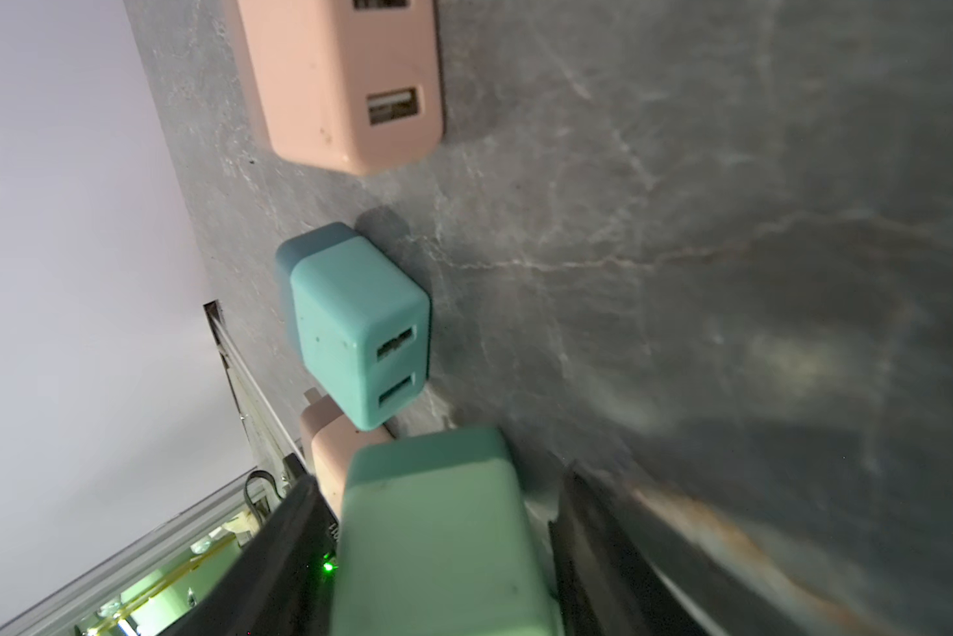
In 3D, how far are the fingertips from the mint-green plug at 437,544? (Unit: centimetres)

0.9

